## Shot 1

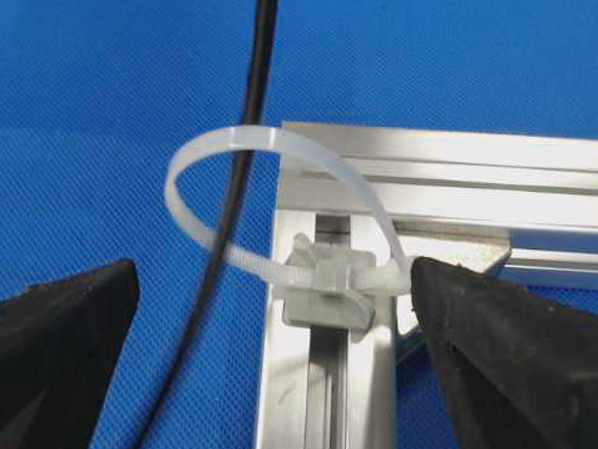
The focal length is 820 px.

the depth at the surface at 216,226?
218 mm.

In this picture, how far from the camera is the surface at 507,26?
259 mm.

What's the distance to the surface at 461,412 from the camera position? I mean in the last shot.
135 mm.

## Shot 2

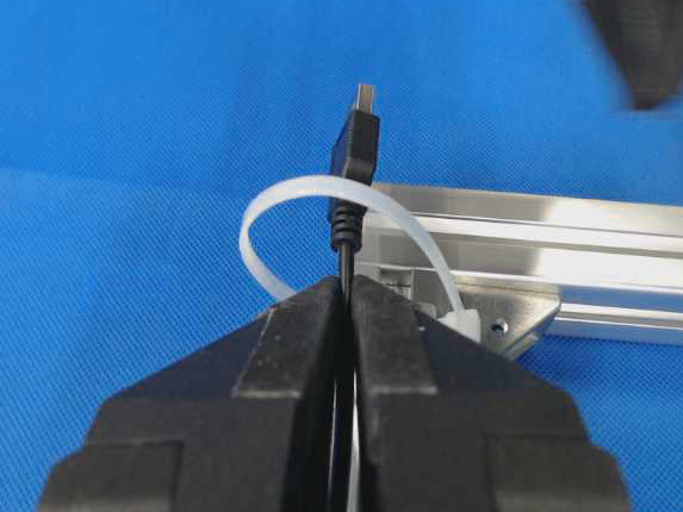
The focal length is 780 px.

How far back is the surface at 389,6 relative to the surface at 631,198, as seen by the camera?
51 mm.

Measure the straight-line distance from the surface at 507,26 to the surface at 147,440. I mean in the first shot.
167 mm.

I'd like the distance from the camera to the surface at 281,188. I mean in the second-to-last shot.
191 mm.

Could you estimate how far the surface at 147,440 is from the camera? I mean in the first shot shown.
189 mm.

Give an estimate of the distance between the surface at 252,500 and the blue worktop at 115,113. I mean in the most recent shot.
217 mm.

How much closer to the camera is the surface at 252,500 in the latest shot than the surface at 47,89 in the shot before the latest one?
175 mm.

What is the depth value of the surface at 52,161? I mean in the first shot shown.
229 mm.

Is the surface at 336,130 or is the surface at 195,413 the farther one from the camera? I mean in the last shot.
The surface at 336,130.

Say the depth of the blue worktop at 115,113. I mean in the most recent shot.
261 mm.

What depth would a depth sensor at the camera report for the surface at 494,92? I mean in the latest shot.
268 mm.

